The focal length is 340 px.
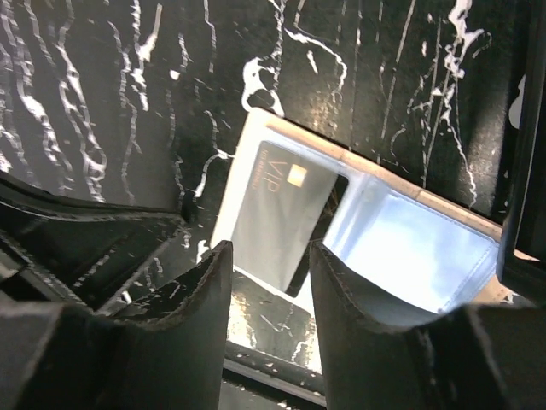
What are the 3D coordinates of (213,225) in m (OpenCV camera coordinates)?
(-0.043, 0.011, 0.231)

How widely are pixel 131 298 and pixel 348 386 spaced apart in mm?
274

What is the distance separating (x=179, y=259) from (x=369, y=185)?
0.159m

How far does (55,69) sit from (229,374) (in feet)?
0.922

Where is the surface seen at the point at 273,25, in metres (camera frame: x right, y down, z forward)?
(-0.002, -0.094, 0.171)

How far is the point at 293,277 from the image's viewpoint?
0.209 m

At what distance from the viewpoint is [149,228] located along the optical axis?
0.700ft

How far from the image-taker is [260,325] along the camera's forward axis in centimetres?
24.2

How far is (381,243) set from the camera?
0.175 metres

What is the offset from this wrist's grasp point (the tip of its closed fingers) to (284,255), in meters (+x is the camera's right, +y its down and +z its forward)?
(0.007, 0.010, 0.059)

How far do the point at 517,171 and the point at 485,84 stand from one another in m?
0.043

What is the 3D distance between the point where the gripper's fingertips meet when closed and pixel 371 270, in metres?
0.063

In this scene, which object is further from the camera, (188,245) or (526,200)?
(188,245)

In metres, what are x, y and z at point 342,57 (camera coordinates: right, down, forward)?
(0.032, -0.073, 0.161)

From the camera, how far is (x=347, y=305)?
81 millimetres

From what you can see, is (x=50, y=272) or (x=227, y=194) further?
(x=227, y=194)

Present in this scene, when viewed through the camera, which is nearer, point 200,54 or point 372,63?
point 372,63

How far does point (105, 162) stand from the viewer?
26.1 centimetres

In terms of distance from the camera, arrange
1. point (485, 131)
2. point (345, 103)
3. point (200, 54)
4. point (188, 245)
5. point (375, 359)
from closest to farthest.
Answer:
point (375, 359), point (485, 131), point (345, 103), point (200, 54), point (188, 245)

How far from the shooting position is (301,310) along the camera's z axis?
0.221 m

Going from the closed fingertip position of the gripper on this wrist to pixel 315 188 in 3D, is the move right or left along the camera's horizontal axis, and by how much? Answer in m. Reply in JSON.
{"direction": "right", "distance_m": 0.023}

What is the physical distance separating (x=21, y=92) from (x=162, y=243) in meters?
0.194

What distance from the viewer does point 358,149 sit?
0.172m

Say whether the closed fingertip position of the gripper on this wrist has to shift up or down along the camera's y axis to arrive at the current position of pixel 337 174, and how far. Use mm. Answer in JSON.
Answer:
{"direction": "up", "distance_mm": 37}

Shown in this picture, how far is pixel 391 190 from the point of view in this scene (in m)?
0.167

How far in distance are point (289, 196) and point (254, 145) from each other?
36 mm

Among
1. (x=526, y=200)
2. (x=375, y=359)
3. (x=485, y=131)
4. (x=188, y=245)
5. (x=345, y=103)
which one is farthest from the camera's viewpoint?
(x=188, y=245)
